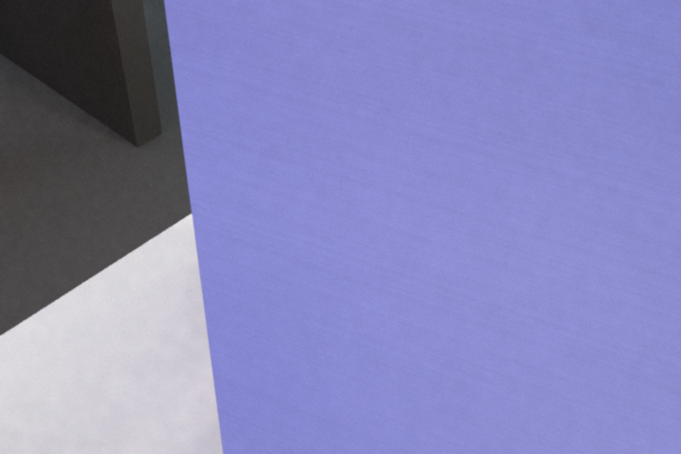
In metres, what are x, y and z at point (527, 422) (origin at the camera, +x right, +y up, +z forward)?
(0.066, -0.069, 0.289)

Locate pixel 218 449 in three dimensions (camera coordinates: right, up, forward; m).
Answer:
(-0.083, -0.151, 0.557)

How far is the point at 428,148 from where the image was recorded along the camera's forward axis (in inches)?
9.02

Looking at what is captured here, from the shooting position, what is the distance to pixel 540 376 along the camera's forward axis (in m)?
0.270

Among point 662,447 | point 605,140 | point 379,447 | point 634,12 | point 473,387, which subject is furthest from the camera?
point 379,447

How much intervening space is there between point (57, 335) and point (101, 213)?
1.142 m

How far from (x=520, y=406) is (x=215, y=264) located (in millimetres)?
121

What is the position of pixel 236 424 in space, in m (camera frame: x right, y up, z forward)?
(-0.048, -0.091, 0.377)

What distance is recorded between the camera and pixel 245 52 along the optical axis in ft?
0.768

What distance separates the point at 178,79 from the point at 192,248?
45.3cm

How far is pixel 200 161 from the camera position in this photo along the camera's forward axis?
272mm

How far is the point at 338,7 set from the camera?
8.34 inches

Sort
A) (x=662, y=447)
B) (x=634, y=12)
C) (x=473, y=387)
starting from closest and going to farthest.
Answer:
(x=634, y=12) < (x=662, y=447) < (x=473, y=387)

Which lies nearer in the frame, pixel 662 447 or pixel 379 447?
pixel 662 447

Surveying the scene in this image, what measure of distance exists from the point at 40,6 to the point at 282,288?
176.1cm

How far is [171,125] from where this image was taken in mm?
1950

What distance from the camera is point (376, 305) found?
0.924ft

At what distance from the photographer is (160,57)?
7.104ft

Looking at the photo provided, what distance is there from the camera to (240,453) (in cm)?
39.4

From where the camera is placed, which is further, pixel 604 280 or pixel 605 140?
pixel 604 280

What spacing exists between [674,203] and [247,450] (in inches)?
9.78

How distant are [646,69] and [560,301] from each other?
0.081m

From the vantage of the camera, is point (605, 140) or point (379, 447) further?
point (379, 447)
